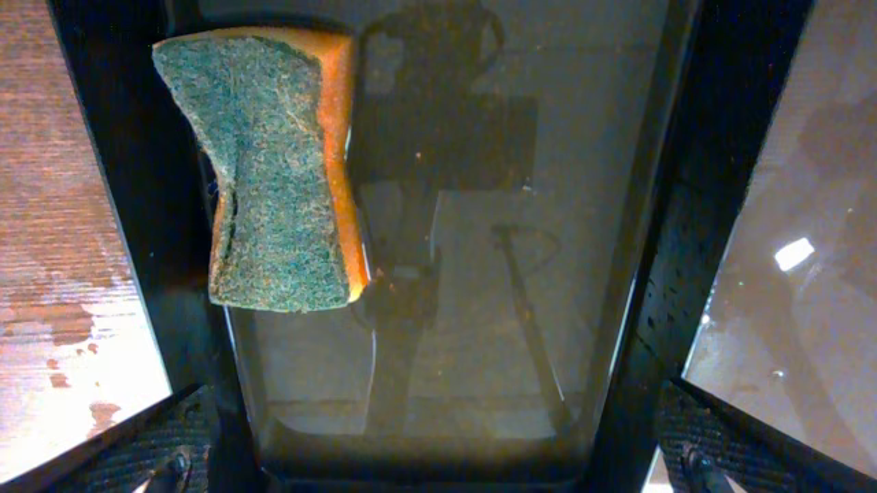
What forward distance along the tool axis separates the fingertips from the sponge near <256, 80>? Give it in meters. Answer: About 0.052 m along the axis.
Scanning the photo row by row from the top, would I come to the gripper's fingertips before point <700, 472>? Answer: Yes.
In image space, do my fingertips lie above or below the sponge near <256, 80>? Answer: In the shot, the fingertips are below the sponge near <256, 80>.
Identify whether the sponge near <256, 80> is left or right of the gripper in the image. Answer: Left.
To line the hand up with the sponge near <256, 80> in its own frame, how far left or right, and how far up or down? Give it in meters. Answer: It's 0.047 m left and 0.061 m up.
